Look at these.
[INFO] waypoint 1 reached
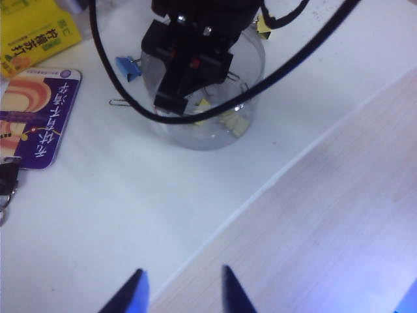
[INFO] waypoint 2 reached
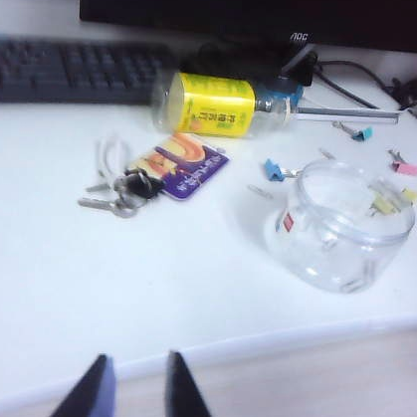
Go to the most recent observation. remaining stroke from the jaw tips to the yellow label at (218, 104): 41 cm
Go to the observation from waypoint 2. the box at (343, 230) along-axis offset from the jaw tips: 22 cm
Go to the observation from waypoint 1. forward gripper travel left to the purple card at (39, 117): 20 cm
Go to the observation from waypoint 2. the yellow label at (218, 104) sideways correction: right by 4 cm
